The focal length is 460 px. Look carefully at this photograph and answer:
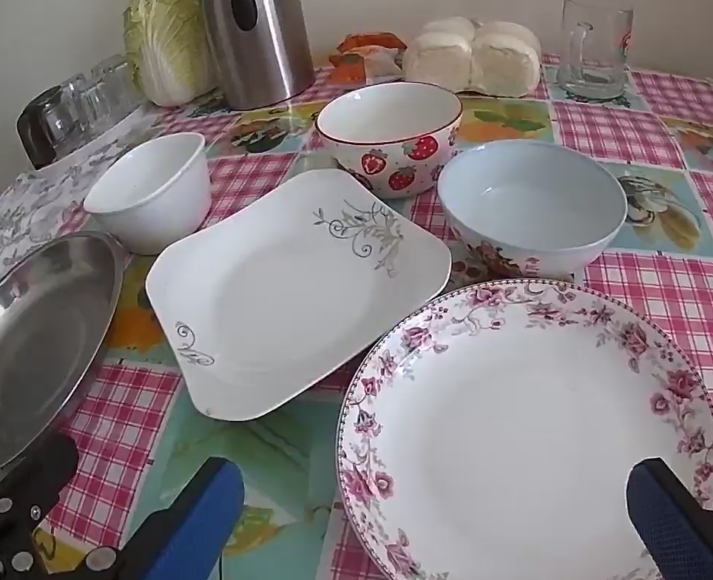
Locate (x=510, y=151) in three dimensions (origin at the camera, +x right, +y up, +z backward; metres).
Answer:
(0.102, 0.096, -0.287)

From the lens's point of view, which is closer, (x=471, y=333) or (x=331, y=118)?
(x=471, y=333)

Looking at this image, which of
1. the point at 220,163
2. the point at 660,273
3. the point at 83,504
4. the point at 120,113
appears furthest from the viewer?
the point at 120,113

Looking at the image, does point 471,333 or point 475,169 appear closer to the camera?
point 471,333

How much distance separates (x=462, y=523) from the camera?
0.18 meters

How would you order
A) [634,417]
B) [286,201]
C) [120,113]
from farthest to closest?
[120,113] → [286,201] → [634,417]

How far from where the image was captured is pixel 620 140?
36.4cm

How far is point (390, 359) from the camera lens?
0.737ft

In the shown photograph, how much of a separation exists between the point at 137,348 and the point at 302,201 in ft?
0.53

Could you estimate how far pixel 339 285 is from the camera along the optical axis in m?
0.29

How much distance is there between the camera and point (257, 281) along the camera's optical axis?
1.010ft

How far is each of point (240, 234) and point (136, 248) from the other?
10.6 centimetres

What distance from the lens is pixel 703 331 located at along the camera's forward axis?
219 mm

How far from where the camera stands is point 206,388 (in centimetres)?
23.2

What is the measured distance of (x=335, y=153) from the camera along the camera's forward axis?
0.32 meters

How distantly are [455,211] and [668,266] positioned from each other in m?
0.16

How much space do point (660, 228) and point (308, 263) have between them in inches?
10.29

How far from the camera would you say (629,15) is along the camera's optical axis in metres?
0.36

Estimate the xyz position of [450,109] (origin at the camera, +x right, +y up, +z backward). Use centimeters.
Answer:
(7.0, 14.6, -33.9)

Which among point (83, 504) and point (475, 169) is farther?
point (475, 169)

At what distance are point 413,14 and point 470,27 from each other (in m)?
0.17

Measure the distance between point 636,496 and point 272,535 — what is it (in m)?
0.17

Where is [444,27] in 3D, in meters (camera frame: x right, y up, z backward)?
(0.087, 0.301, -0.449)
